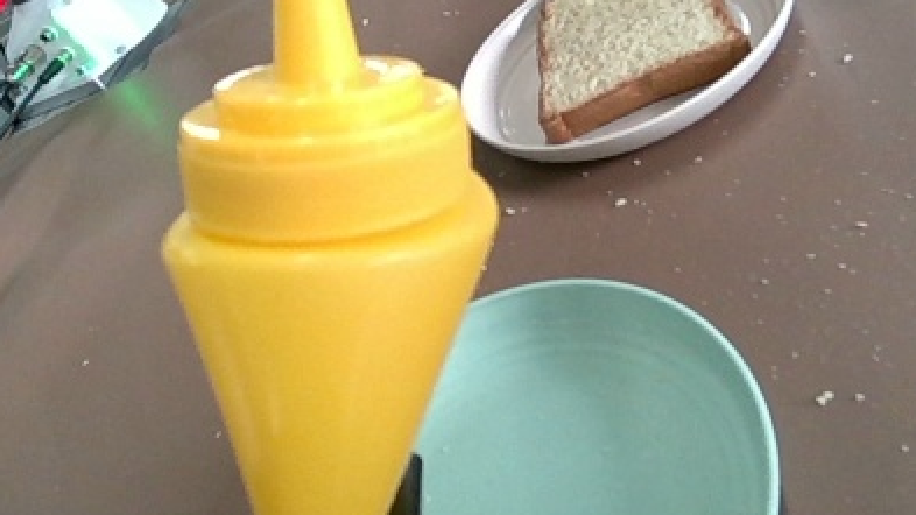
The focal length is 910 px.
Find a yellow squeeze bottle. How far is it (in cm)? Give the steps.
Position in the image: (327, 245)
Edge pixels: (163, 255), (453, 333)
Span in the image = sqrt((453 - 163)^2 + (333 - 255)^2) = 300 px
Physical span ≈ 3.7 cm
Distance = focal length * physical span / span in the image = 910 * 3.7 / 300 = 11.2 cm
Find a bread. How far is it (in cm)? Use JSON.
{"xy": [639, 26], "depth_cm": 50.5}
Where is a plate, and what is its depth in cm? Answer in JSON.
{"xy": [499, 89], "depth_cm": 55.3}
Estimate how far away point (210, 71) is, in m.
0.89
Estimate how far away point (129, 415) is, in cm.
51.9
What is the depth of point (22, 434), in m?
0.56
